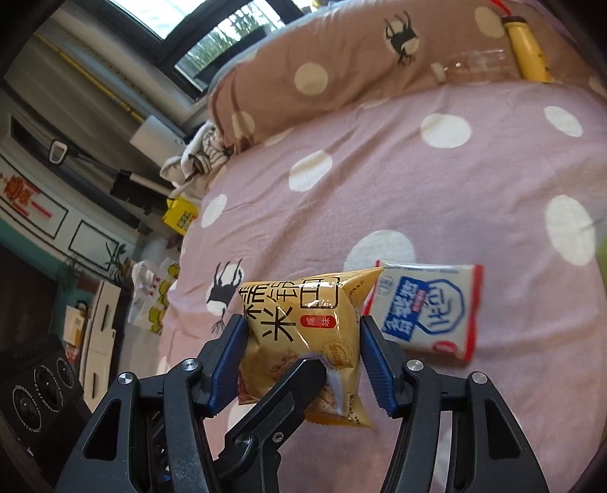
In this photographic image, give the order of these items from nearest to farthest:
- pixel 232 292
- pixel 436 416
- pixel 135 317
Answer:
pixel 436 416 → pixel 232 292 → pixel 135 317

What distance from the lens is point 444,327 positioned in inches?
5.36

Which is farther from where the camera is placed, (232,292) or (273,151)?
(273,151)

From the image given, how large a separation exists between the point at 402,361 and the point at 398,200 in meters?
0.179

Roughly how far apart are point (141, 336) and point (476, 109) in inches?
74.20

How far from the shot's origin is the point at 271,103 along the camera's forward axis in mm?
410

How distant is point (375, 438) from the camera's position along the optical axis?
130 mm

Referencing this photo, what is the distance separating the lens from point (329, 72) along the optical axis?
335 mm

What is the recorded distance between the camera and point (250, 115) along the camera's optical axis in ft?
1.441

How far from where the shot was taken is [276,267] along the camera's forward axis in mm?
261

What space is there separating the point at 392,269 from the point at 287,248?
0.410ft

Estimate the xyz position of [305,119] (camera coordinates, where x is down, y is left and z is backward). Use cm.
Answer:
(-28.1, -0.8, -41.1)

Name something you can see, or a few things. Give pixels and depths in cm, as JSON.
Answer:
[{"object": "yellow snack packet", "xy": [304, 334], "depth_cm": 10.0}, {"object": "pink polka-dot sheet", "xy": [379, 190], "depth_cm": 23.1}]

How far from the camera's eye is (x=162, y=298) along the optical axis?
702 mm

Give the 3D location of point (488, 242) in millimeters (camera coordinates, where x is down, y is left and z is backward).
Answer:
(-14, -153, -147)

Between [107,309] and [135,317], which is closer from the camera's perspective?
[135,317]

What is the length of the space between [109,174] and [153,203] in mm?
346

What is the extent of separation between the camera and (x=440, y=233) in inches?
6.97
